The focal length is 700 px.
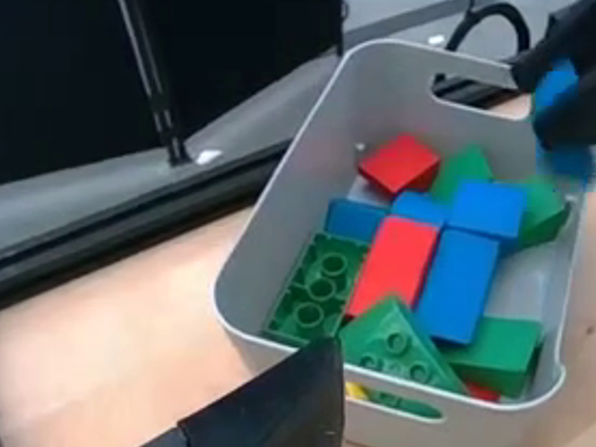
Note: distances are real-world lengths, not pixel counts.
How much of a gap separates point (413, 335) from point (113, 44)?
1306 mm

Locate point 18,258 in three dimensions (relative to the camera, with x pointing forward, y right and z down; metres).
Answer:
(0.388, -0.136, 0.018)

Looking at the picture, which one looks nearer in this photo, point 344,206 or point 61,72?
point 344,206

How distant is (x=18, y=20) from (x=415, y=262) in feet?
4.142

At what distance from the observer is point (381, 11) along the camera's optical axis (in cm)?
206.5

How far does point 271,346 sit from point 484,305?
11.2cm

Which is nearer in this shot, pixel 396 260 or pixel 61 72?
pixel 396 260

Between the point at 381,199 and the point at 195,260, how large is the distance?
0.108m

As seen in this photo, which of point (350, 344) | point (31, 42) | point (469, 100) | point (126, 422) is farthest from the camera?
point (31, 42)

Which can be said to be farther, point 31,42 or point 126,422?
point 31,42

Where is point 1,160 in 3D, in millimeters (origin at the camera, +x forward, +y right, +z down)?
(1618, -596, -126)

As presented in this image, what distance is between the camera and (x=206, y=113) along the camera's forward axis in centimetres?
169.9

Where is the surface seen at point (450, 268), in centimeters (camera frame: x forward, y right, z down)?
(33.8, 7.5, 2.2)

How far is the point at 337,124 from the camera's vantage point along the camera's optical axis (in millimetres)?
382

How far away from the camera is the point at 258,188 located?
16.23 inches

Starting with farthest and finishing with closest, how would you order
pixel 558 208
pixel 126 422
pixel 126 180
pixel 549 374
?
pixel 126 180 → pixel 558 208 → pixel 126 422 → pixel 549 374

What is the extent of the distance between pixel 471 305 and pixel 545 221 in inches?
3.04

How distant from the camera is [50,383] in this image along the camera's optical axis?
0.355 meters

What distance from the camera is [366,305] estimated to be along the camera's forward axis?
1.077 ft

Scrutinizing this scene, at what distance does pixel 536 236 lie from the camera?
36.7 cm

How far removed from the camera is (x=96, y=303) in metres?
0.382

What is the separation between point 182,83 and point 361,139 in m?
1.252

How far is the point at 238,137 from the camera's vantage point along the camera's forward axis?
67.51 inches
